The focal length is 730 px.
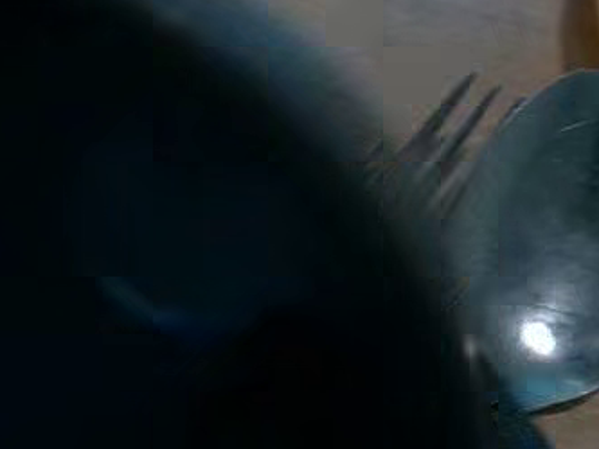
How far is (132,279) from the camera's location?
114 mm

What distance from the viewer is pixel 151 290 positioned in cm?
11.3

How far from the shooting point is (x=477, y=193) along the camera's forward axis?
0.116 metres

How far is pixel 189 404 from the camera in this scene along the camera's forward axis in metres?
0.083

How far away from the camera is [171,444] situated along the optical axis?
0.075 meters

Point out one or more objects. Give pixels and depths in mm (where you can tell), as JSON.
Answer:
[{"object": "spoon", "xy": [556, 239], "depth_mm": 116}, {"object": "fork", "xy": [448, 132]}]

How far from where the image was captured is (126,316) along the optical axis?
0.370 ft

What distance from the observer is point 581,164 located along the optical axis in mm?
118

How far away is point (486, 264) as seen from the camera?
0.377ft

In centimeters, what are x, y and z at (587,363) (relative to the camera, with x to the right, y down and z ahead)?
(4.3, 2.1, 11.2)
